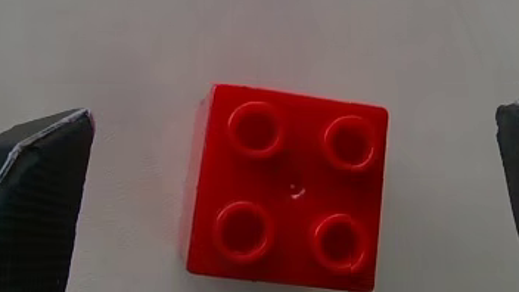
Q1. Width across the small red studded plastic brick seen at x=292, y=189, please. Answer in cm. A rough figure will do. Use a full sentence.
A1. The true width of the small red studded plastic brick seen at x=292, y=189 is 3 centimetres.

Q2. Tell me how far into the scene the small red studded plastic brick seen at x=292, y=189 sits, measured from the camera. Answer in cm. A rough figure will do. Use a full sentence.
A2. Measured from the camera, the small red studded plastic brick seen at x=292, y=189 is 10 centimetres away.

